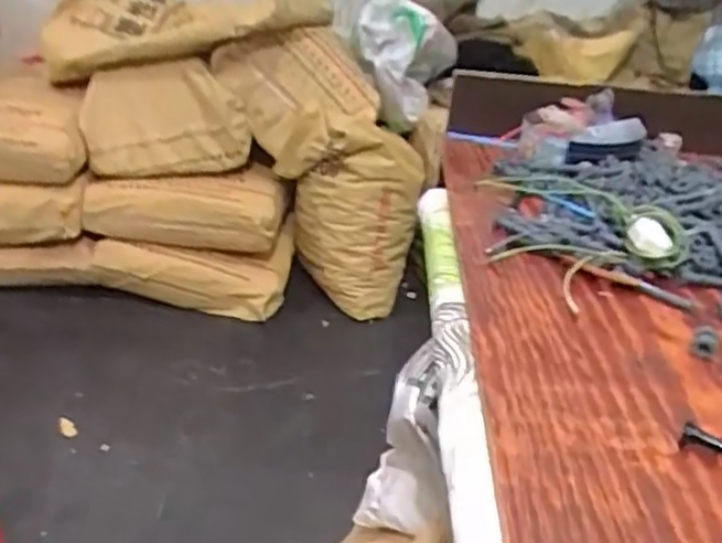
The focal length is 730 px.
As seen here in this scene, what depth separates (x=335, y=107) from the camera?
1.77 m

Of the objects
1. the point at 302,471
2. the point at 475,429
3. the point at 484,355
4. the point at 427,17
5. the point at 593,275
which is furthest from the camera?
the point at 427,17

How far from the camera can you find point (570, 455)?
22.75 inches

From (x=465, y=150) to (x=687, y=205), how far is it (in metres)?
0.38

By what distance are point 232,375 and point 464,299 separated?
40.74 inches

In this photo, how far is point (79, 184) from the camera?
181.9 centimetres

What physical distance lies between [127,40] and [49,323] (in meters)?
0.72

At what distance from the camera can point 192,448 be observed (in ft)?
5.00

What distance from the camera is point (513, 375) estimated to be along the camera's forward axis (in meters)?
0.68

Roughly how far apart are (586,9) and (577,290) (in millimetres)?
1839

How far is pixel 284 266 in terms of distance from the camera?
6.345ft

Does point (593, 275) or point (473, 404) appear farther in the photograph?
point (593, 275)

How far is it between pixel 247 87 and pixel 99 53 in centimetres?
37.4

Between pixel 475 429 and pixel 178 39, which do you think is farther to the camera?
pixel 178 39

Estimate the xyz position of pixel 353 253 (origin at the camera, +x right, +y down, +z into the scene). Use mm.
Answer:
(-20, -47, 1900)

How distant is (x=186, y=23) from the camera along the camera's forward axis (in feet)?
6.05

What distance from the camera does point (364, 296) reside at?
1.98 meters

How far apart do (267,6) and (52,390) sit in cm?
103.4

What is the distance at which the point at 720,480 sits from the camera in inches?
22.08

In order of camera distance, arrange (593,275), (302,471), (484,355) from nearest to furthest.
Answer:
(484,355), (593,275), (302,471)

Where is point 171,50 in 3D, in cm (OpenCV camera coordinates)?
(-46.1, -53.8, 178.2)

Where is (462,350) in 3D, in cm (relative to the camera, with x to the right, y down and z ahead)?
(10.2, 7.9, 73.7)

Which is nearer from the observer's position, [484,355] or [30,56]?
[484,355]
